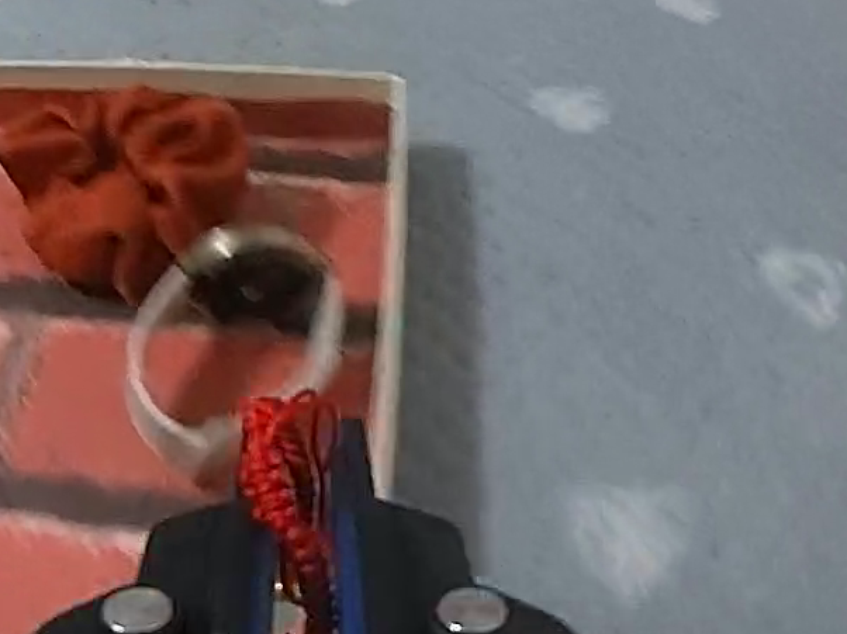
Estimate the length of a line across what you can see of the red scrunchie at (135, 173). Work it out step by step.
True size ≈ 8.3 cm
Opposite edges: (26, 231), (246, 145)
Size in pixels = √((246 - 26)² + (231 - 145)²) = 236 px
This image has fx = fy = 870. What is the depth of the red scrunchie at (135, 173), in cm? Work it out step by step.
Depth = focal length × true size / size in pixels = 870 × 8.3 / 236 = 30.6 cm
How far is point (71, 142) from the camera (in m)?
0.310
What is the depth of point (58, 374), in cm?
27.0
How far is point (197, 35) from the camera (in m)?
0.431
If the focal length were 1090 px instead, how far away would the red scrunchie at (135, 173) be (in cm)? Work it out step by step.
Depth = focal length × true size / size in pixels = 1090 × 8.3 / 236 = 38.3 cm
